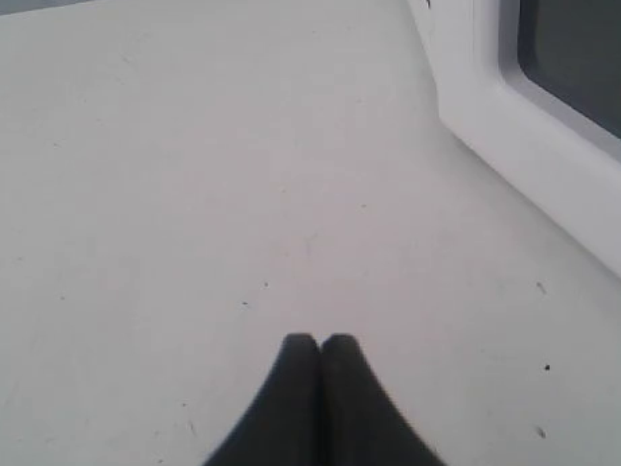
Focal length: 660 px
<question>Which sits further from the lens, pixel (104, 183) or the door seen at (582, 182)?</question>
<answer>pixel (104, 183)</answer>
<question>Which is the more distant of pixel (123, 8) and pixel (451, 441)?</question>
<answer>pixel (123, 8)</answer>
<question>Has pixel (103, 391) got more than 10cm of space between it and the camera? Yes or no?</question>
<answer>Yes.</answer>
<question>At what distance from the camera does pixel (284, 0) appear, in cm? Just the number.</question>
<answer>64.5</answer>
<question>I want to know how far pixel (303, 233) is from the camera. Give it in cm. Just the number.</question>
<answer>38.6</answer>
<question>Say how far pixel (284, 0) is from pixel (601, 76). Give it in cm. Just the number.</question>
<answer>41.4</answer>
